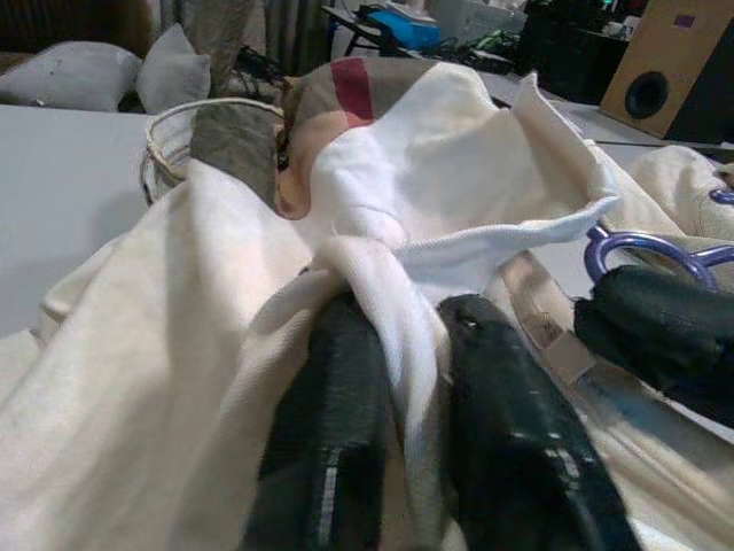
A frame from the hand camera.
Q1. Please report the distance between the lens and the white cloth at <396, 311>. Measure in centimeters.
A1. ~7.4 centimeters

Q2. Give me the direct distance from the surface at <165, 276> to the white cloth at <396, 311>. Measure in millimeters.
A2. ~138 millimeters

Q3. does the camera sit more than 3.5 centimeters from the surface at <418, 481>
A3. yes

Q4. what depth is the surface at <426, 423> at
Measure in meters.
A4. ~0.069 meters

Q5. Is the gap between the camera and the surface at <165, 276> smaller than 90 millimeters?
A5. no

